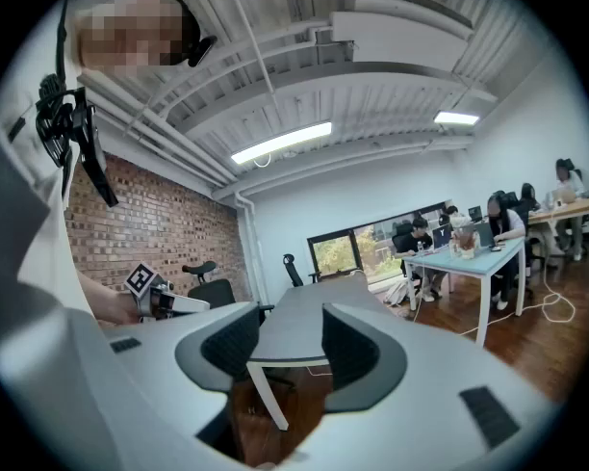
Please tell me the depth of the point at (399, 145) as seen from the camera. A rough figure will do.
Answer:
Maybe 180 cm.
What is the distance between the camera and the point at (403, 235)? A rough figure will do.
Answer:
Looks like 185 cm.
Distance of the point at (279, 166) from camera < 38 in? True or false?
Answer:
false
